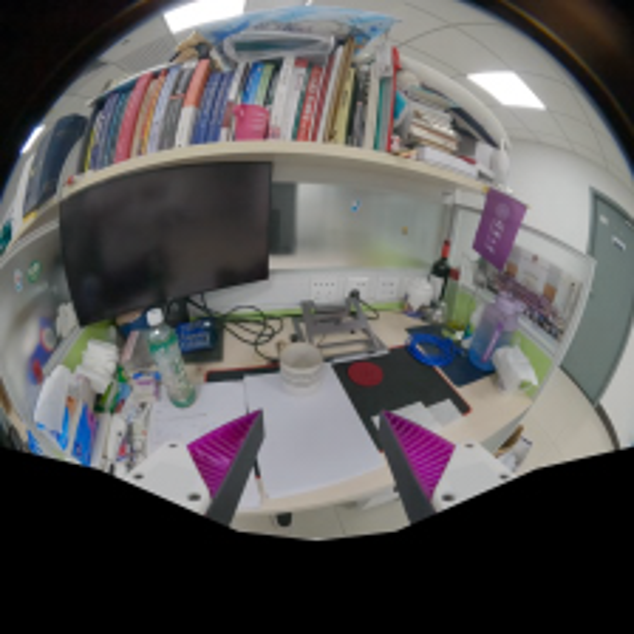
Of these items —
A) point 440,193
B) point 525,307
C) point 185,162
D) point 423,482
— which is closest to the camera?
point 423,482

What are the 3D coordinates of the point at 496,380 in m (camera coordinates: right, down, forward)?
(0.505, 0.182, 0.545)

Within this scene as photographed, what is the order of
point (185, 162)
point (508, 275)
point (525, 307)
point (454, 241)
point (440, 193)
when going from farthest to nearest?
point (454, 241)
point (440, 193)
point (508, 275)
point (525, 307)
point (185, 162)

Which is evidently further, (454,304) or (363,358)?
(454,304)

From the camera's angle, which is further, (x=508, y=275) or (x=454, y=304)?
(x=454, y=304)

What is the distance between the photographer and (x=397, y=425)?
12.9 centimetres

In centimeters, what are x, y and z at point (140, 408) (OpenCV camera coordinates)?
(-38.1, 19.9, 39.8)

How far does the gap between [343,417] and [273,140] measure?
0.551 metres

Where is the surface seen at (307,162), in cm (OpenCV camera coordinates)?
(-2.6, -36.7, 51.2)

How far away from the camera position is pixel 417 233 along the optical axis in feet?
2.577

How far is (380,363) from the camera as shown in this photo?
61.8 cm

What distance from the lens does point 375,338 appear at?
0.691m

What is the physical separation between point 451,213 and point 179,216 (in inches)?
33.69

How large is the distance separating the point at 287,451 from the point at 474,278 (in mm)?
731

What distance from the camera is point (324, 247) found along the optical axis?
73.9 cm

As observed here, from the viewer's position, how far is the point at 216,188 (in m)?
0.471

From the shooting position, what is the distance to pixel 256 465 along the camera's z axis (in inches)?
14.34

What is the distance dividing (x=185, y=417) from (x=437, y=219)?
0.959 metres

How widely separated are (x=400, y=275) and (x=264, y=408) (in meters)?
0.619

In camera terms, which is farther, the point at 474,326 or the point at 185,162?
the point at 474,326

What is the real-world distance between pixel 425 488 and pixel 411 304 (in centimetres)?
76.9

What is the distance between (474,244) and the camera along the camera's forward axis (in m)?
0.574

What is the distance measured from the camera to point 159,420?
397mm
